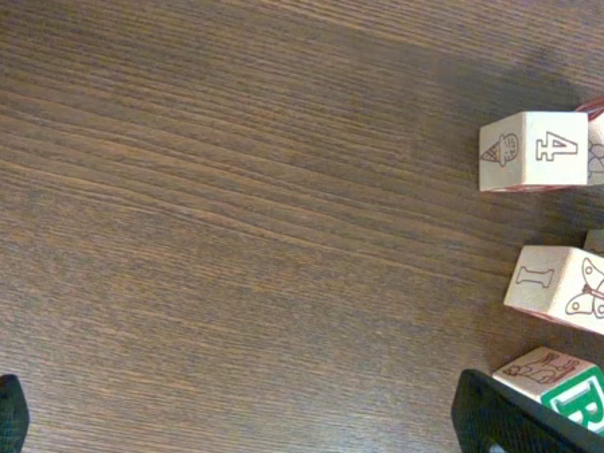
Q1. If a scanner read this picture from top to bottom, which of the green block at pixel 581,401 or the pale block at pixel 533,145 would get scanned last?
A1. the green block

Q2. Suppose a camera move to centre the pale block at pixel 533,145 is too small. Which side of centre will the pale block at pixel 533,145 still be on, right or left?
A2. right

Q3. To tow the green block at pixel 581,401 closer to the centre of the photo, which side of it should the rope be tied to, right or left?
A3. left

